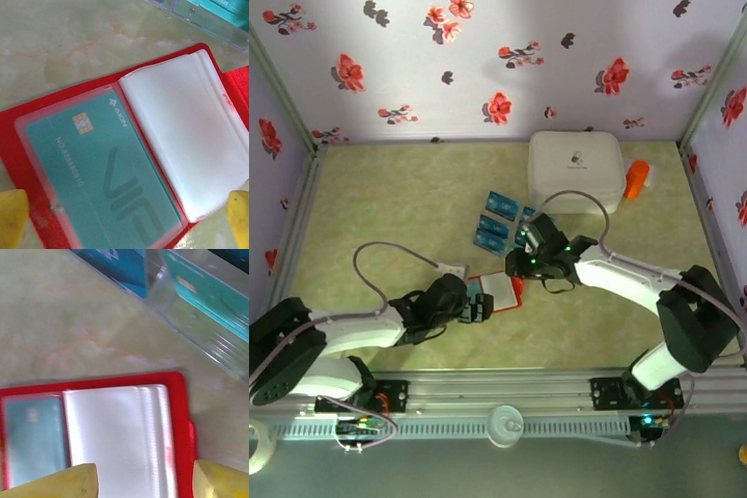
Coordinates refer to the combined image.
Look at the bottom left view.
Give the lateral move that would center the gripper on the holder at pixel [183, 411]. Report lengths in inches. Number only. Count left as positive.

-0.9

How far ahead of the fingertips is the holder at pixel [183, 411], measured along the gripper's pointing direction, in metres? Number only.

0.067

